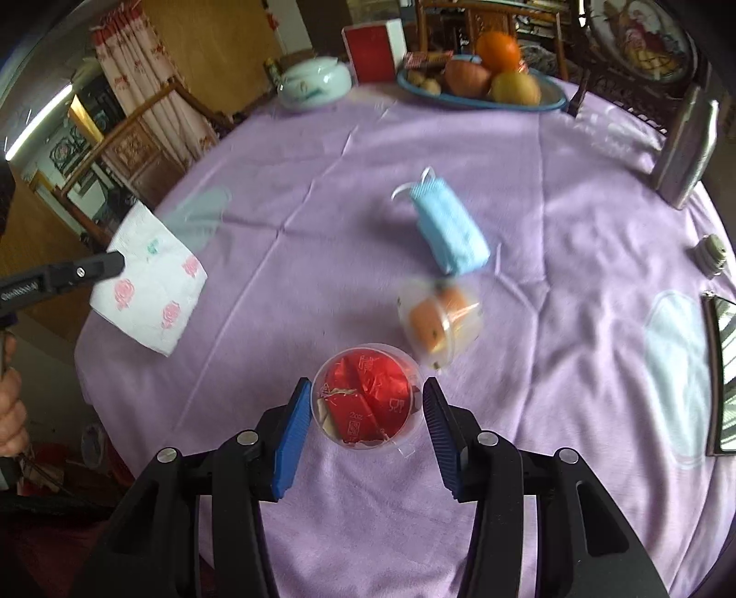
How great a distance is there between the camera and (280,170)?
1.046ft

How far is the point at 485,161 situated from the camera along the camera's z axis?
25.7 cm

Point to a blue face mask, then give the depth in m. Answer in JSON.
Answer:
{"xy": [449, 230], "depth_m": 0.188}

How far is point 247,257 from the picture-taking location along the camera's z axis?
25.7 cm

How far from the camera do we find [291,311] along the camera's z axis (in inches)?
8.56

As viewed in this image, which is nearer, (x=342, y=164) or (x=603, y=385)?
(x=603, y=385)

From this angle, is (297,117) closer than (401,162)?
No

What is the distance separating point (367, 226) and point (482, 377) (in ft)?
0.52

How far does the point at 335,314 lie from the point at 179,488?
166mm

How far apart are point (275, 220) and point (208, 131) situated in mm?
1807

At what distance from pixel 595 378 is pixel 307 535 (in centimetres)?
21.8

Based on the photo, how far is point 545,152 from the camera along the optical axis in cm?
25.1

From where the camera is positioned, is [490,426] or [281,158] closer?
[490,426]

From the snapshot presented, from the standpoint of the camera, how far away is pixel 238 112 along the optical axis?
1.44 metres

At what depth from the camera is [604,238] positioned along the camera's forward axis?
189 millimetres

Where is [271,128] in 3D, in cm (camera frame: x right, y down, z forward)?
(-17.4, -32.9, 40.1)

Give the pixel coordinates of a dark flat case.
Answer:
[717,373]

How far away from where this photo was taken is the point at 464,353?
17.6 centimetres

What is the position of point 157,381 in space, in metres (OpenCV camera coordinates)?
(-0.209, 0.067, 0.215)
